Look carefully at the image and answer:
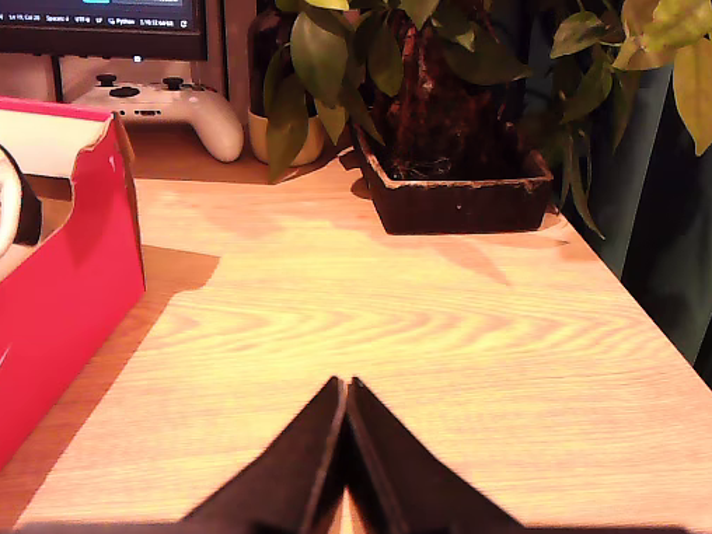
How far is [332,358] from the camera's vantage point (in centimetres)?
34.1

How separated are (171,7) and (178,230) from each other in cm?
14.7

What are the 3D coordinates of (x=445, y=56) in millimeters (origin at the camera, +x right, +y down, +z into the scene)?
(60, -143, 434)

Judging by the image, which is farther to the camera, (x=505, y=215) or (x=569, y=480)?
(x=505, y=215)

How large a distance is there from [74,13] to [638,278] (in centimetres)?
50.4

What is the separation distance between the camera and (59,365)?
299mm

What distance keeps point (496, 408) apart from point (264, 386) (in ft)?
0.379

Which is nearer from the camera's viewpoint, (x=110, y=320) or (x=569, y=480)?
(x=569, y=480)

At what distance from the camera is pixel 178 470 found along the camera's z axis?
27.4 centimetres

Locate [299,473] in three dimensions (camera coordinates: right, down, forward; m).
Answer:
(-0.008, 0.029, 0.091)

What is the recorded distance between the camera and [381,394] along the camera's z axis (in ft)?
1.051

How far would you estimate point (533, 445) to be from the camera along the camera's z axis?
0.299 metres

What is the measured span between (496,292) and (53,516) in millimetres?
271

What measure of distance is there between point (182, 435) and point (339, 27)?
26.3cm

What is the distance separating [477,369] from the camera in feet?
1.119

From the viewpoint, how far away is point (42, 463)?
0.891ft

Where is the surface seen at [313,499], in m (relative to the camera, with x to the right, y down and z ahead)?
(-0.006, 0.031, 0.084)

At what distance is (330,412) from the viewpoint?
0.112m

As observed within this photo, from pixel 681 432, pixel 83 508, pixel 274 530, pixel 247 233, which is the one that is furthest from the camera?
pixel 247 233

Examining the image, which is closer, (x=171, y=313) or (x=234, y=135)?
(x=171, y=313)

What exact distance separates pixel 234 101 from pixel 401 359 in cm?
31.5

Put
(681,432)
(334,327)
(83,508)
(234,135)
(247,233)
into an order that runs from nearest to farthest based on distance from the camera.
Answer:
(83,508) < (681,432) < (334,327) < (247,233) < (234,135)

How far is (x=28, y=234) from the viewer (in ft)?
0.947
